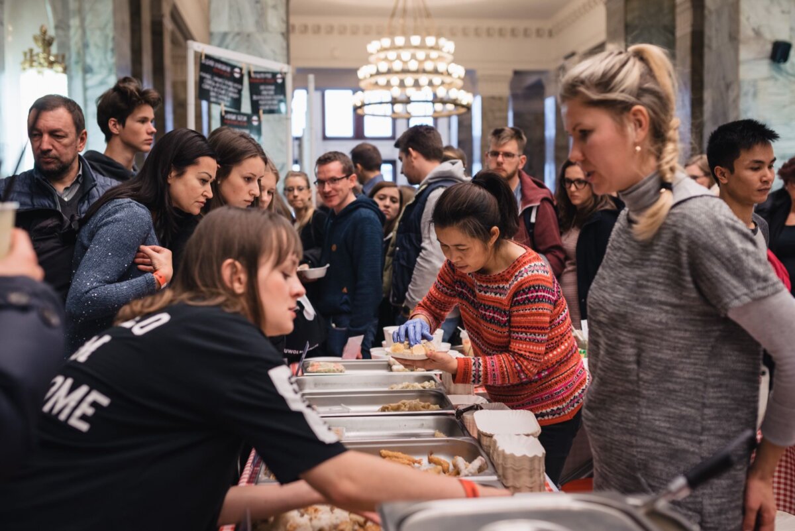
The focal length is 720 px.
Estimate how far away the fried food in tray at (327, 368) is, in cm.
282.6
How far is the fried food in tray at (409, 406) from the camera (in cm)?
235.9
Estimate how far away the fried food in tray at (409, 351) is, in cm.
236.5
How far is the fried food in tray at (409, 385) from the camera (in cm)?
262.5
